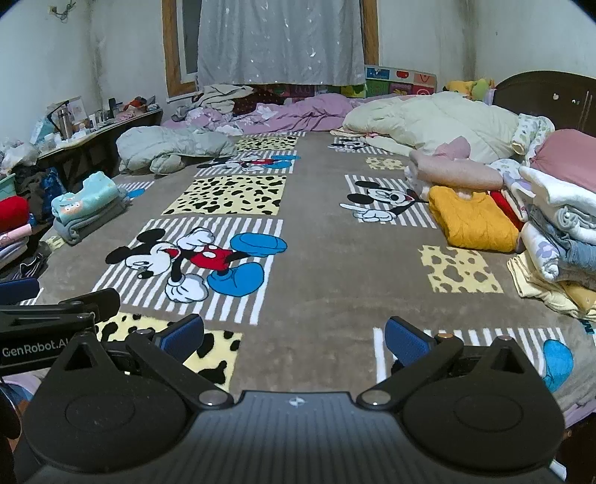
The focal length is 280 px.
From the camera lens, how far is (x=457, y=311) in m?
0.361

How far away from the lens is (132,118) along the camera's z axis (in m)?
1.555

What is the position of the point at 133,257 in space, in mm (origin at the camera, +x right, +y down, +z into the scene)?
(-334, 12, 504)

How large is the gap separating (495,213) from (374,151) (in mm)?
665

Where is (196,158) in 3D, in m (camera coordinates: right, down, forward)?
(-0.413, -0.391, 1.066)

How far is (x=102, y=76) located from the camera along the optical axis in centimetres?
162.1

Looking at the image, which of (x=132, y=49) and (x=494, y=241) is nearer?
(x=494, y=241)

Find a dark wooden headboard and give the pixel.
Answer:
(547, 97)

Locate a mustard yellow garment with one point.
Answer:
(473, 220)

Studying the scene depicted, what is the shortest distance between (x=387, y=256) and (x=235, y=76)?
5.667 ft

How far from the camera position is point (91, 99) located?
1.634 meters

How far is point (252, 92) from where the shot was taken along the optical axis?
1.623 m

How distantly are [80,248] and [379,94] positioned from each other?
1.910 metres

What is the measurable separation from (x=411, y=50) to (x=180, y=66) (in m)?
1.713

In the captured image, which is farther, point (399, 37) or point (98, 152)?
point (98, 152)

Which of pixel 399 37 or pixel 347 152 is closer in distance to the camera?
pixel 347 152

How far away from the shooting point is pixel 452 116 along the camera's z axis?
2.969 ft

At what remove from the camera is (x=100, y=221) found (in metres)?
0.629

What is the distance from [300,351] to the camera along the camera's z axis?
0.334 meters
